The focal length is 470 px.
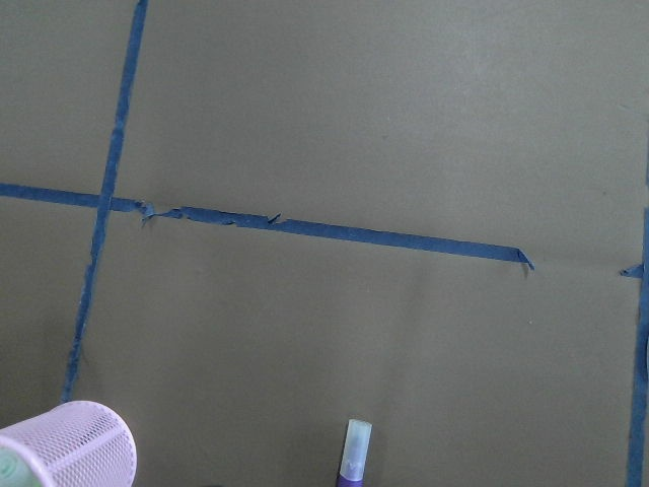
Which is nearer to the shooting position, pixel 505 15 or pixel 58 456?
pixel 58 456

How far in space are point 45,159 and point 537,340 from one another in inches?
15.29

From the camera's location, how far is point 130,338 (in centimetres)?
34.1

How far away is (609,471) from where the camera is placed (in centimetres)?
31.1

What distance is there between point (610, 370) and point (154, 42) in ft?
1.355

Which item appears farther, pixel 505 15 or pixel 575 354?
pixel 505 15

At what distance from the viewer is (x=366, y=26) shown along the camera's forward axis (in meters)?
0.359

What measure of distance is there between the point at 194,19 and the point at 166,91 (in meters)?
0.062

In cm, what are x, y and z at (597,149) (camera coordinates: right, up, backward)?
(19.6, 6.7, -33.7)

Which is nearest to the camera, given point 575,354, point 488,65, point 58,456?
point 58,456

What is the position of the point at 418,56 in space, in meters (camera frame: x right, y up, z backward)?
(0.070, 0.140, -0.354)

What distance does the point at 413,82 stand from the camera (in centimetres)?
35.1

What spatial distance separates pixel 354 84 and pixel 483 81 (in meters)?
0.095

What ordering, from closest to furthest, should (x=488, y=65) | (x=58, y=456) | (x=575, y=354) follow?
1. (x=58, y=456)
2. (x=575, y=354)
3. (x=488, y=65)

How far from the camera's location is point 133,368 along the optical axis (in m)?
0.339

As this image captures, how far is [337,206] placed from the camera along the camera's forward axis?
34.4 cm

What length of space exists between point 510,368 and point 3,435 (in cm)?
30.6

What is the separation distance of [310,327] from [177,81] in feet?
0.701

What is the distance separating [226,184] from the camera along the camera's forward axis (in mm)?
351

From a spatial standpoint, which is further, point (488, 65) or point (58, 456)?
point (488, 65)

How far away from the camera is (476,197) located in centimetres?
33.9

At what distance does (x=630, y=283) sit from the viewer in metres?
0.325

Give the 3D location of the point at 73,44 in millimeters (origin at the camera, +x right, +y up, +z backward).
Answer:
(-201, 157, -372)
